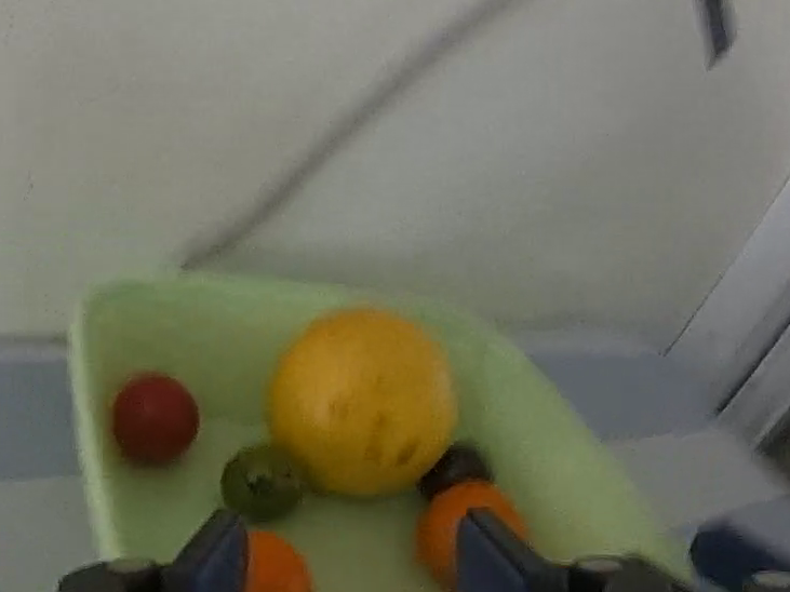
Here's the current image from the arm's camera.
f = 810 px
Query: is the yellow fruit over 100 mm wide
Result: No
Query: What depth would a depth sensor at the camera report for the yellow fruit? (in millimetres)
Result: 252 mm
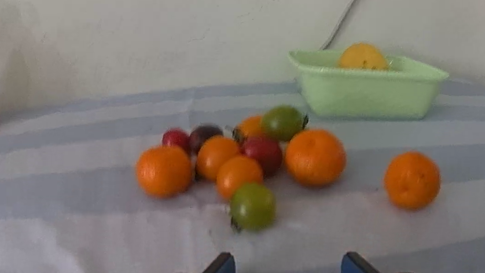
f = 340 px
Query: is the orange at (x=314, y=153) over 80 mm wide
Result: No
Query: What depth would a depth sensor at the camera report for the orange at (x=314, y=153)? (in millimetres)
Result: 222 mm
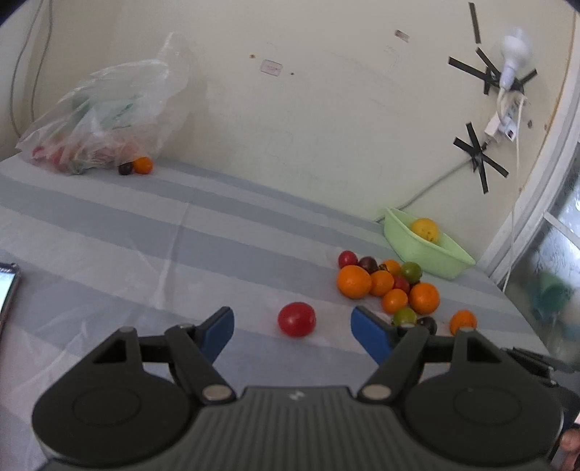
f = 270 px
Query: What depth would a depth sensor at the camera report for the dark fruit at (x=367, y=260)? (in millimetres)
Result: 322 mm
